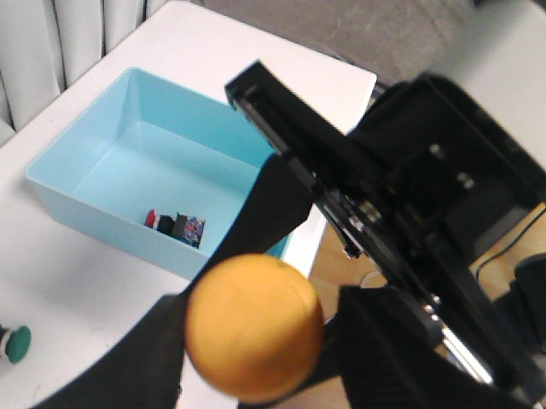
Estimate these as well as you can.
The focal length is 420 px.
camera-to-spot at pixel (x=345, y=72) distance: 88.5 cm
d(the spot at pixel (x=150, y=21), the spot at pixel (x=26, y=18)): 33.4 cm
camera depth of the spot at pixel (x=26, y=18): 52.5 cm
dist the spot at pixel (x=130, y=146) to the spot at pixel (x=482, y=223): 58.7 cm
